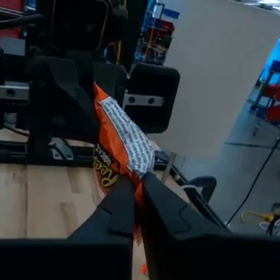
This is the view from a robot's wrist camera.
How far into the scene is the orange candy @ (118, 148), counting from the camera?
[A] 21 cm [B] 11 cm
[B] 11 cm
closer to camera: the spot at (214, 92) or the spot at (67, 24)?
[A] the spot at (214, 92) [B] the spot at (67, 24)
[B] the spot at (67, 24)
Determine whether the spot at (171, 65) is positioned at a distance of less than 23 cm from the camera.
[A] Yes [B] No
[B] No
